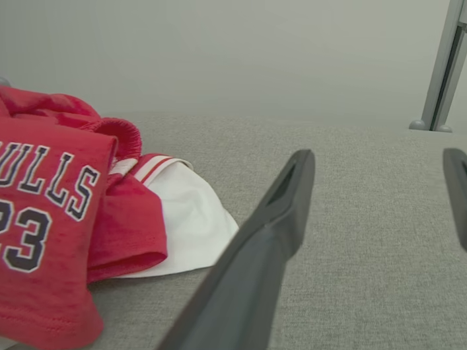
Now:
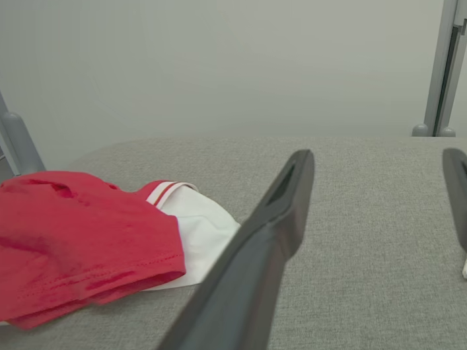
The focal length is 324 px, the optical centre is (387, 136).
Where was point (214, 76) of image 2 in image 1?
[212, 56]
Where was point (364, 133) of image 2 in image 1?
[360, 124]
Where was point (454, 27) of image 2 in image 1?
[459, 25]
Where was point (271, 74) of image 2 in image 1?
[270, 58]
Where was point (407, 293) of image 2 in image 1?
[403, 279]
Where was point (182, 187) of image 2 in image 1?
[176, 163]
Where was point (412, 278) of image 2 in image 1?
[409, 264]
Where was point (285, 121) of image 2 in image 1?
[282, 107]
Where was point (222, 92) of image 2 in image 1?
[219, 73]
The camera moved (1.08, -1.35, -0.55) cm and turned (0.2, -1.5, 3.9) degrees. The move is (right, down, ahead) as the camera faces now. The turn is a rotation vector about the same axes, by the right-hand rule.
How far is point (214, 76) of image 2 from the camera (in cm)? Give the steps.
Match in image 1: (212, 56)
Lens distortion: small
Without the rotation = (212, 56) rotated by (-0.2, 1.5, -3.9) degrees = (218, 70)
Shift in y = 70 - 76 = -6 px, too small to triangulate
Estimated depth ≈ 71.6 cm
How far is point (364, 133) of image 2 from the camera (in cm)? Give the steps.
Match in image 1: (360, 124)
Lens distortion: small
Without the rotation = (360, 124) rotated by (-0.2, 1.5, -3.9) degrees = (368, 127)
Shift in y = 127 - 133 = -6 px, too small to triangulate
Estimated depth ≈ 82.4 cm
